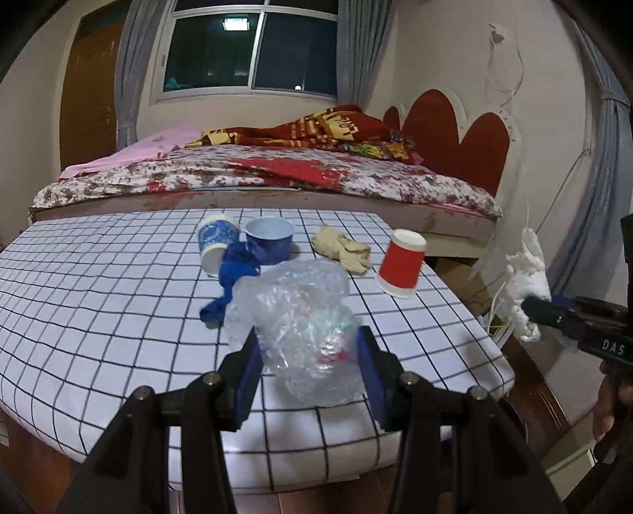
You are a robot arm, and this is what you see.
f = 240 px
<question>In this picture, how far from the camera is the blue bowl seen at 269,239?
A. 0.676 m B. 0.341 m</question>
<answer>B</answer>
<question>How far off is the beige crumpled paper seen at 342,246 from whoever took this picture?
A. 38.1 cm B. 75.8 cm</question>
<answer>A</answer>
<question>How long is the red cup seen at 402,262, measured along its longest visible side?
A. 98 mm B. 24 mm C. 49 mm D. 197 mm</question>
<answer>A</answer>
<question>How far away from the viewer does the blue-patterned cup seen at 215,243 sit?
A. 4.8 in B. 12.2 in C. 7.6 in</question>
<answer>B</answer>
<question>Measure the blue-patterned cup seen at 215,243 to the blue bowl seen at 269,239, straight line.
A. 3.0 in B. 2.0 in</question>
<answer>A</answer>
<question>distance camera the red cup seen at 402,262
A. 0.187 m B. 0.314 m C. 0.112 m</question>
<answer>B</answer>
